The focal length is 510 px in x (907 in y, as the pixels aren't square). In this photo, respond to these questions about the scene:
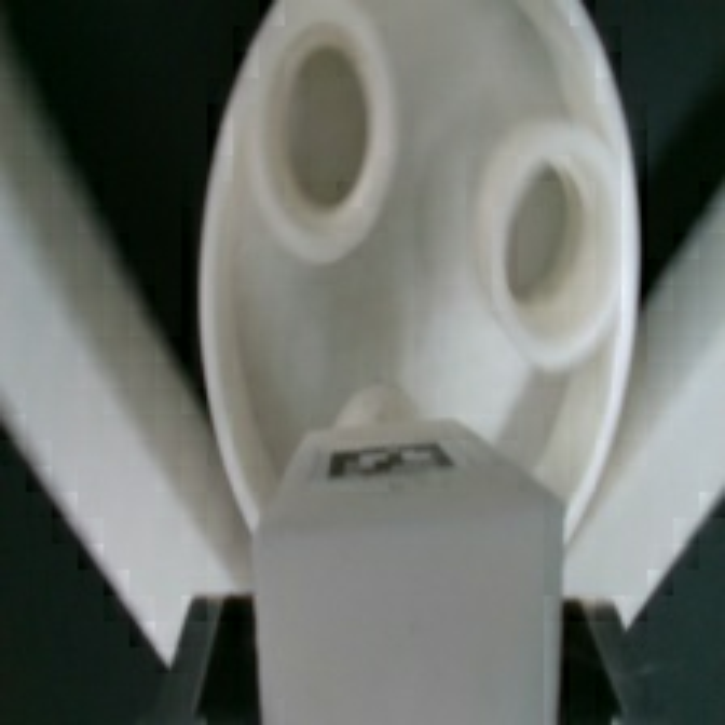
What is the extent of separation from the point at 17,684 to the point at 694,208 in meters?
0.217

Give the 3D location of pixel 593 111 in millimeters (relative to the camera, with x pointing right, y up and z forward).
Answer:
(53, 33, 121)

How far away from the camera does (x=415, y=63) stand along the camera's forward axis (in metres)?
0.133

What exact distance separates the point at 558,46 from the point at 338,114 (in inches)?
2.17

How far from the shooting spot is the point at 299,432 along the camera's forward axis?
0.144 metres

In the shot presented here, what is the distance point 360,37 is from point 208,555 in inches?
3.22

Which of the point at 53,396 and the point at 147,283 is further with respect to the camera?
the point at 147,283

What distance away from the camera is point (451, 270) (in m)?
0.140

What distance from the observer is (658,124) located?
143mm

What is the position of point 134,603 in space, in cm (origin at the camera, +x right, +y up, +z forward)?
(-5.7, -3.4, 12.5)

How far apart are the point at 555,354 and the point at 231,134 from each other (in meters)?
0.081

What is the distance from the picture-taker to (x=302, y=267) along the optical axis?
0.139m

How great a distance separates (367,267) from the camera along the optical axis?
0.458ft

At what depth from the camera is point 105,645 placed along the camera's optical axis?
157 millimetres

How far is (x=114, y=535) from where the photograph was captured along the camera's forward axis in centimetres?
12.3

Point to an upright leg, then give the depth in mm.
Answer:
(406,545), 64 mm
